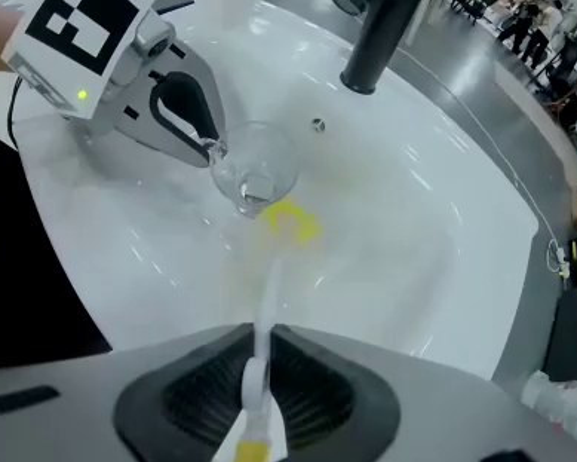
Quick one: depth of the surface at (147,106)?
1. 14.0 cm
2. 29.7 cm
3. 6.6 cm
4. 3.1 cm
1
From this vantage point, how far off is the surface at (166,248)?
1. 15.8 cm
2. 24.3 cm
1
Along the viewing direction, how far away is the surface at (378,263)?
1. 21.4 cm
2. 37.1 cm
1
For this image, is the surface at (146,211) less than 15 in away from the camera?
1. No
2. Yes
2
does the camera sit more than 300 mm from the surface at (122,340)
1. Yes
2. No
2
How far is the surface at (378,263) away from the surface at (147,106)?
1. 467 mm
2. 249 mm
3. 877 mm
2
